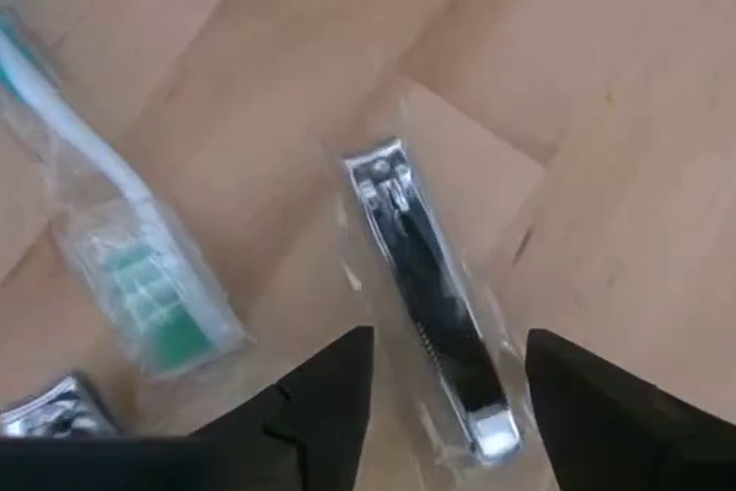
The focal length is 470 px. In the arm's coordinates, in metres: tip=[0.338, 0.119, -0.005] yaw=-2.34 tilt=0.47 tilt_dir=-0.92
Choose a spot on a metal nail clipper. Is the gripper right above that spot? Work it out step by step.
Metal nail clipper: at (427, 311)
Where the gripper would land: (458, 343)
Offset right in the picture ≈ -0.008 m
Offset up in the picture ≈ 0.006 m
Picture right, in the arm's axes = (cos(yaw), sin(yaw)) = (cos(-2.34), sin(-2.34)) = (-0.696, -0.718)
Picture up, in the arm's axes = (-sin(yaw), cos(yaw)) = (0.718, -0.696)
Move = offset right × picture right + offset up × picture up = -0.008 × (-0.696, -0.718) + 0.006 × (0.718, -0.696) = (0.010, 0.002) m
Target = tip + move = (0.338, 0.119) + (0.010, 0.002) = (0.348, 0.121) m
Distance to move = √(0.010² + 0.002²) = 0.010 m
Lined up (within 0.02 m)? 0.010 < 0.02, so yes
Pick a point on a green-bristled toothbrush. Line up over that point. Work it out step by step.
Green-bristled toothbrush: at (131, 247)
Where the gripper would land: (458, 343)
Offset right in the picture ≈ -0.073 m
Offset up in the picture ≈ 0.021 m
Picture right, in the arm's axes = (cos(yaw), sin(yaw)) = (cos(-2.34), sin(-2.34)) = (-0.696, -0.718)
Picture up, in the arm's axes = (-sin(yaw), cos(yaw)) = (0.718, -0.696)
Move = offset right × picture right + offset up × picture up = -0.073 × (-0.696, -0.718) + 0.021 × (0.718, -0.696) = (0.066, 0.038) m
Target = tip + move = (0.338, 0.119) + (0.066, 0.038) = (0.404, 0.157) m
Distance to move = √(0.066² + 0.038²) = 0.076 m
Lined up to begin with (within 0.02 m)? 0.076 ≥ 0.02, so no
